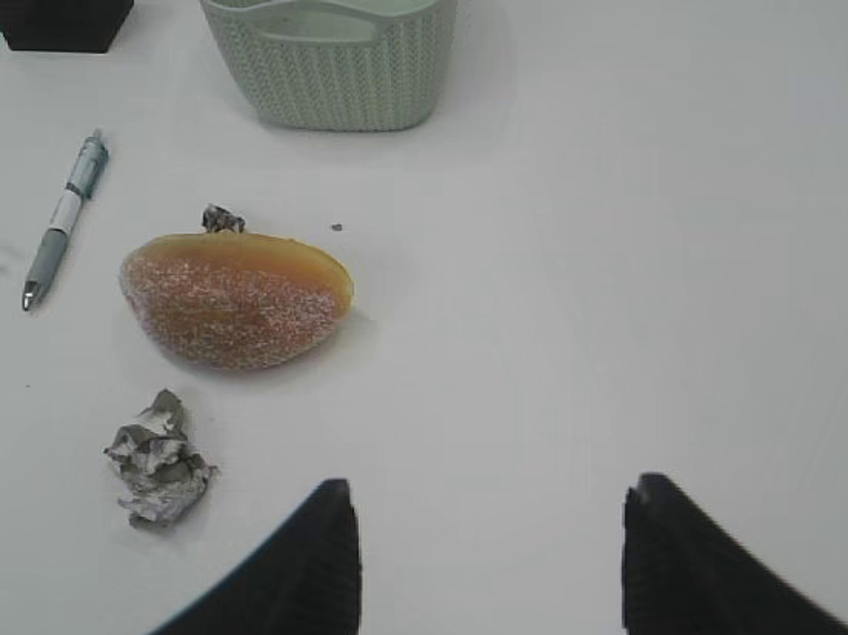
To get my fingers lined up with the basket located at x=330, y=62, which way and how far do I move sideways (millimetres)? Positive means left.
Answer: +87
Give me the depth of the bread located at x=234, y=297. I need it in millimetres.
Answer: 352
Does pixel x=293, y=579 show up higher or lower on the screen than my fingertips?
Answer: Lower.
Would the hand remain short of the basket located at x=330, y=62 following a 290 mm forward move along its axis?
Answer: Yes.
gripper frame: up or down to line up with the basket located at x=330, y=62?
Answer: up
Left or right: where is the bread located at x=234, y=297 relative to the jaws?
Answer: left
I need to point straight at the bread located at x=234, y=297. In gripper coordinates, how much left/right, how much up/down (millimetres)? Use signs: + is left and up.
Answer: [+114, -54]
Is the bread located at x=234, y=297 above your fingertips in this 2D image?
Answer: Yes.
